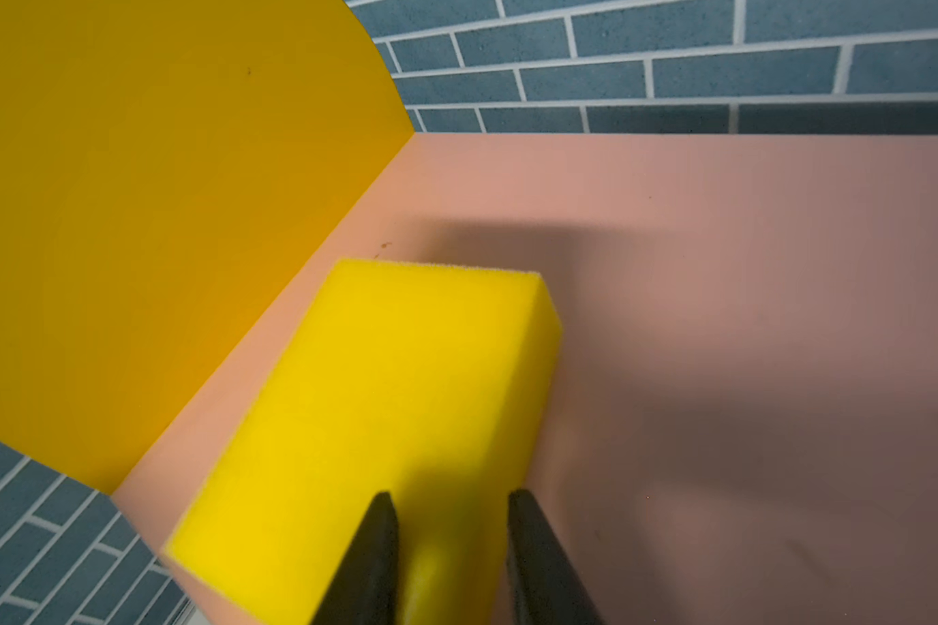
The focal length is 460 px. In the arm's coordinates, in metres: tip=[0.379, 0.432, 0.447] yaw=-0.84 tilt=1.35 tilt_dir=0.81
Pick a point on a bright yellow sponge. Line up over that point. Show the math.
Bright yellow sponge: pixel (402, 399)
Spot straight below the gripper: (442, 516)
Gap right in the image ~ -0.003 m
Gap up in the image ~ 0.018 m
Image right, in the arm's axes = (cos(yaw), sin(yaw)) = (cos(-0.84), sin(-0.84)) = (0.667, -0.745)
Image up, in the arm's axes = (-sin(yaw), cos(yaw)) = (0.745, 0.667)
Move = gap right * image right + gap up * image up = -0.003 * (0.667, -0.745) + 0.018 * (0.745, 0.667) = (0.011, 0.014) m
Goal = tip + move = (0.379, 0.432) + (0.011, 0.014) = (0.390, 0.446) m
Distance to move = sqrt(0.011**2 + 0.014**2) = 0.018 m
Already lined up (within 0.02 m)? 0.018 < 0.02, so yes
